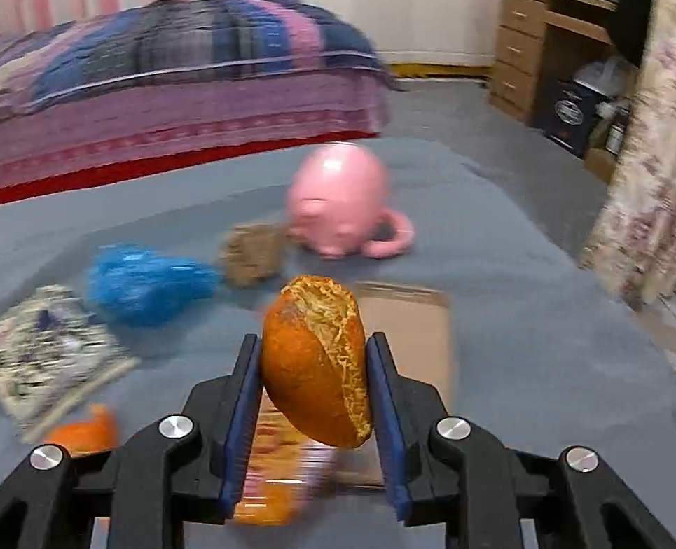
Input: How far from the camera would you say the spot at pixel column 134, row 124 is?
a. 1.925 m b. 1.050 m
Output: b.
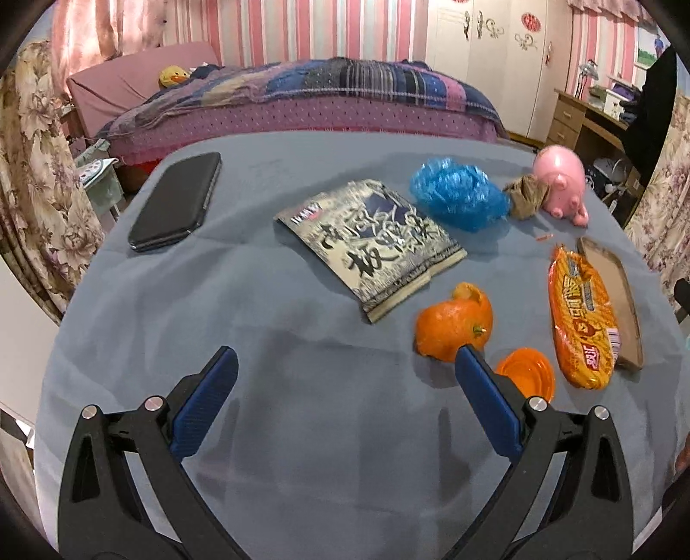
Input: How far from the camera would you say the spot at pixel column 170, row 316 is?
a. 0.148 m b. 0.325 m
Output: a.
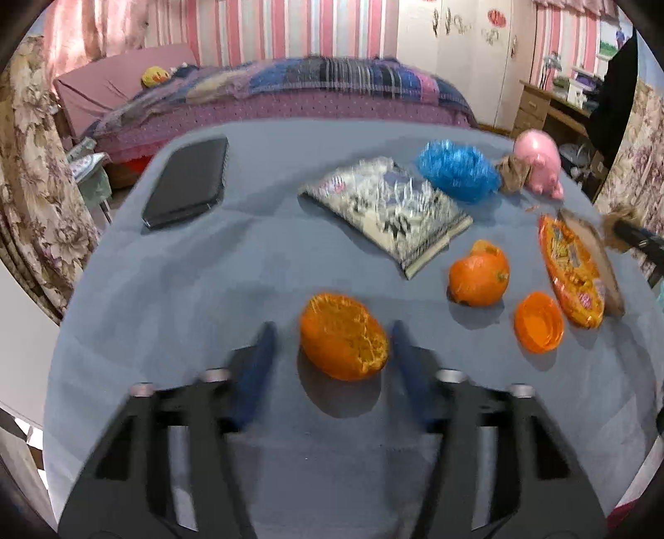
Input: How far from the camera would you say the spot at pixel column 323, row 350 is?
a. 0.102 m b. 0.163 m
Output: a.
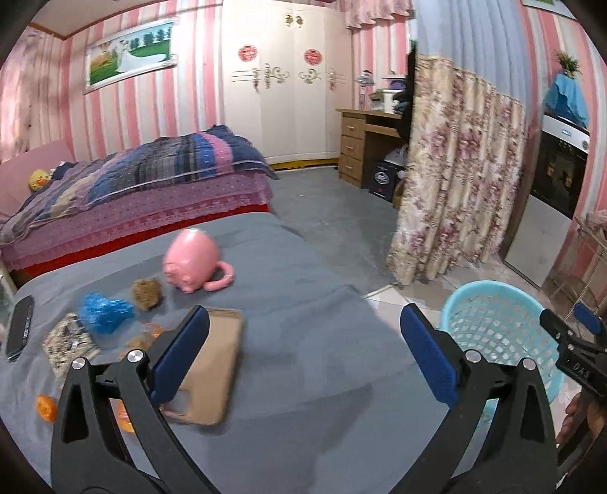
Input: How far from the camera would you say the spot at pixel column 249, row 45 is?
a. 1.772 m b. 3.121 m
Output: a.
